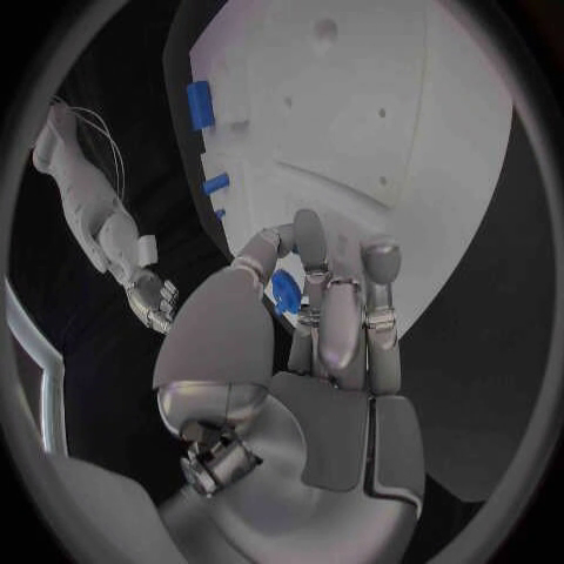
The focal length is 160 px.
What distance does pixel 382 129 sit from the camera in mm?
60

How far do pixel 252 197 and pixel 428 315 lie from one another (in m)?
0.210

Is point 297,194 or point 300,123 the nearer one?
point 300,123

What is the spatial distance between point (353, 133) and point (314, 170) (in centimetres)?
3.8

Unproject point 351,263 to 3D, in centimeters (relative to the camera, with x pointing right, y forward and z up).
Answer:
(5.4, 12.2, 1.2)

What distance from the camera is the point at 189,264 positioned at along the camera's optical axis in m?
1.083

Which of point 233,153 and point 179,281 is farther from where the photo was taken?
point 179,281

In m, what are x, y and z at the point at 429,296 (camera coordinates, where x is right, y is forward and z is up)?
(0.098, 0.082, -0.007)

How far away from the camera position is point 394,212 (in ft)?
0.262

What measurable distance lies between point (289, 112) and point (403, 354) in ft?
0.643

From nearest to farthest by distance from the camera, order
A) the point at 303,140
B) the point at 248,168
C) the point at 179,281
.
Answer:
1. the point at 303,140
2. the point at 248,168
3. the point at 179,281

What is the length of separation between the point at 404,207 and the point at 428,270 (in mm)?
36

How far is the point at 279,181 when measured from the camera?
5.56 inches

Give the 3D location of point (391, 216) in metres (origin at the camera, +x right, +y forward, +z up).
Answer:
(0.065, 0.083, 0.032)

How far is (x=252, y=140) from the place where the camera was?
0.453 ft

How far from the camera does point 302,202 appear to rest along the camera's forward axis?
0.431 ft

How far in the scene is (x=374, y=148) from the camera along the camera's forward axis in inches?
2.70

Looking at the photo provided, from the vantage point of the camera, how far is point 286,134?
0.106 m

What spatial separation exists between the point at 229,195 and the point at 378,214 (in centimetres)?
21.3

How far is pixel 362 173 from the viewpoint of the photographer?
0.081 meters

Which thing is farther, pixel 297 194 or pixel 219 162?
pixel 219 162

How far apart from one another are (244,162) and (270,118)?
0.218 ft

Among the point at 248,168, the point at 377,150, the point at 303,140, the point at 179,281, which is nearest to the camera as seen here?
the point at 377,150
